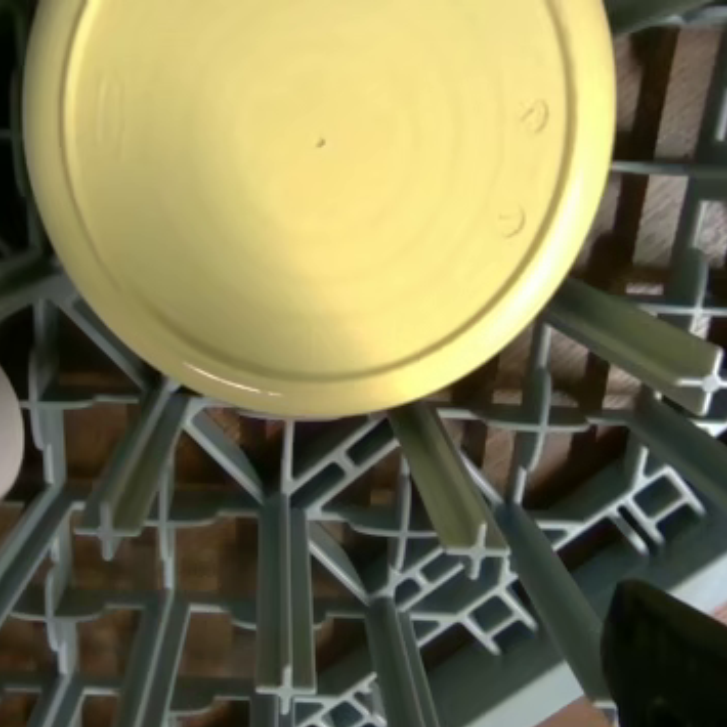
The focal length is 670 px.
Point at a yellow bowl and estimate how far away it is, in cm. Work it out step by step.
Location: (318, 162)
Endpoints: (39, 207), (594, 207)
Apparent size = 594 - 39 = 555 px
Real size ≈ 9.4 cm
Distance = focal length × real size / apparent size = 670 × 9.4 / 555 = 11.3 cm
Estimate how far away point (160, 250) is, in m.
0.113
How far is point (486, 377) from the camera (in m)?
0.209
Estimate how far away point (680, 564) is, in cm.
21.4
